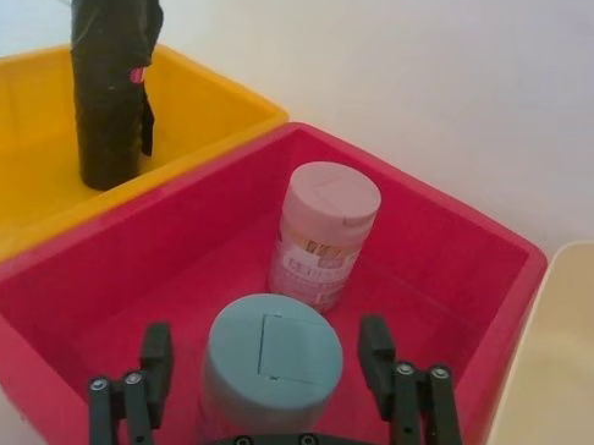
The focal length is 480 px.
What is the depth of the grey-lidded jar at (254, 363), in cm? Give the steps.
Actual size ≈ 4.8 cm
Endpoints: (204, 363), (342, 363)
Apparent size = 342 − 204 = 138 px
Depth = focal length × actual size / apparent size = 480 × 4.8 / 138 = 16.7 cm
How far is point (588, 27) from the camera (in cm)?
27.7
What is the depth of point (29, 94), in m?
0.331
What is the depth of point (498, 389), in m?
0.188
